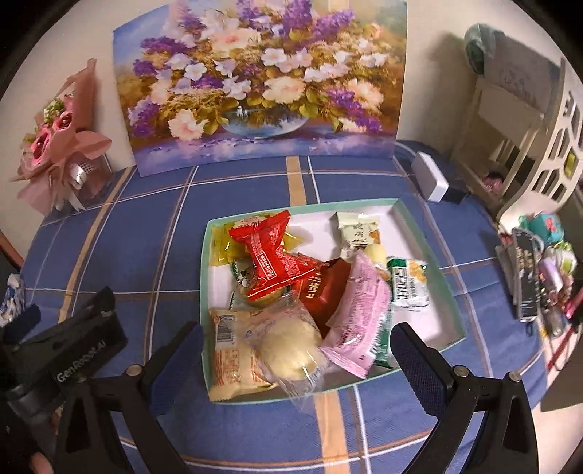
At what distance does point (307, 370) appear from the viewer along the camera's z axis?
0.560 feet

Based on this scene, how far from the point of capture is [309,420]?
0.605ft

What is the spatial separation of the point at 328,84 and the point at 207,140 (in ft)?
0.861

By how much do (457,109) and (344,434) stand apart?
75.8cm

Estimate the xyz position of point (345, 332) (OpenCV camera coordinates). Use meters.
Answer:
(0.042, 0.063, 0.173)

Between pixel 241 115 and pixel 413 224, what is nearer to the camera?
pixel 413 224

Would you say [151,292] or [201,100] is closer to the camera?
[151,292]

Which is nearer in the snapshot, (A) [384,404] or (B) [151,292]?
(A) [384,404]

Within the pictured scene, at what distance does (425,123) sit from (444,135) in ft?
0.262

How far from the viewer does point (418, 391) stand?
69 millimetres

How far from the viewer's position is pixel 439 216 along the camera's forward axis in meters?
0.346

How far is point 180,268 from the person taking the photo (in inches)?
11.21

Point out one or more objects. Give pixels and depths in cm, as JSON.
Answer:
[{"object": "pink pack", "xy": [359, 313], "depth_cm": 17.9}, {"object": "green pack", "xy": [409, 282], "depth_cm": 24.0}, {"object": "table", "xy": [153, 233], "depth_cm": 32.1}, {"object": "box", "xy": [418, 237], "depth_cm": 28.8}, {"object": "pale bun", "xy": [287, 346], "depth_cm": 17.4}, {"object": "red pack", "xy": [276, 259], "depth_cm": 21.8}]

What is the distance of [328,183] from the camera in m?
0.382

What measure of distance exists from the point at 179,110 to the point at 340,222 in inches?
14.91

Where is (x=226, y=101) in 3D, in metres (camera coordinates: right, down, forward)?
(-0.129, -0.291, 0.335)

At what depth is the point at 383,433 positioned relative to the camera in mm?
170

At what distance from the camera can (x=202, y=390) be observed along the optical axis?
0.652 feet
